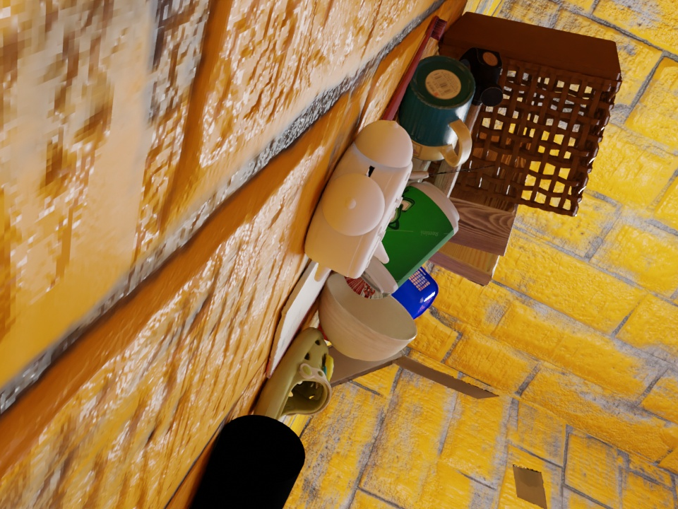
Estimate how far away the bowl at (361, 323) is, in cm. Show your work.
Edges: (320, 295), (415, 336)
Physical size parallel to the image plane ≈ 14.8 cm
Apparent size = √((415 - 320)² + (336 - 295)²) = 103 px
Focal length ≈ 650 px
Distance from the camera = focal length · physical size / apparent size = 650 · 14.8 / 103 = 93.4 cm
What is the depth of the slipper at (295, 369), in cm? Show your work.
Edges: (317, 328), (260, 415)
Physical size parallel to the image plane ≈ 13.5 cm
Apparent size = √((317 - 260)² + (415 - 328)²) = 104 px
Distance from the camera = focal length · physical size / apparent size = 650 · 13.5 / 104 = 84.4 cm
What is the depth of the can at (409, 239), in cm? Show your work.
Edges: (360, 278), (446, 196)
Physical size parallel to the image plane ≈ 15.2 cm
Apparent size = √((446 - 360)² + (278 - 196)²) = 119 px
Distance from the camera = focal length · physical size / apparent size = 650 · 15.2 / 119 = 83.0 cm
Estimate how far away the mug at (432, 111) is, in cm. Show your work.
Edges: (436, 55), (436, 161)
Physical size parallel to the image plane ≈ 12.7 cm
Apparent size = 161 - 55 = 106 px
Distance from the camera = focal length · physical size / apparent size = 650 · 12.7 / 106 = 77.9 cm
